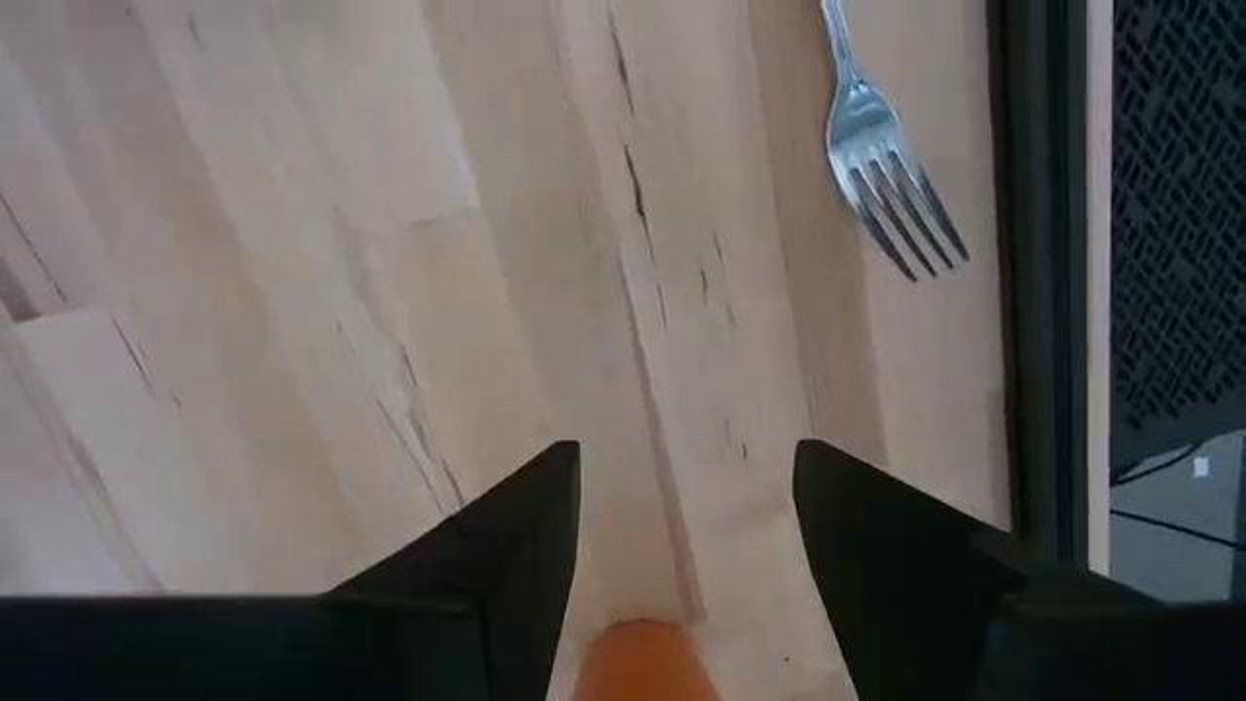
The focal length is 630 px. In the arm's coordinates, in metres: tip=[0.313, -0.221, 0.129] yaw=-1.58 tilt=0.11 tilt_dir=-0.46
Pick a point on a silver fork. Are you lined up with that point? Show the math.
Silver fork: at (880, 174)
Spot straight below the gripper: (639, 314)
Error right in the picture ≈ 0.086 m
Error up in the picture ≈ 0.052 m
Picture right, in the arm's axes = (cos(yaw), sin(yaw)) = (cos(-1.58), sin(-1.58)) = (-0.009, -1.000)
Picture up, in the arm's axes = (-sin(yaw), cos(yaw)) = (1.000, -0.009)
Move = error right × picture right + error up × picture up = 0.086 × (-0.009, -1.000) + 0.052 × (1.000, -0.009) = (0.051, -0.086) m
Target = tip + move = (0.313, -0.221) + (0.051, -0.086) = (0.364, -0.307) m
Length of the move = √(0.051² + (-0.086)²) = 0.100 m
Lined up (within 0.02 m)? 0.100 ≥ 0.02, so no
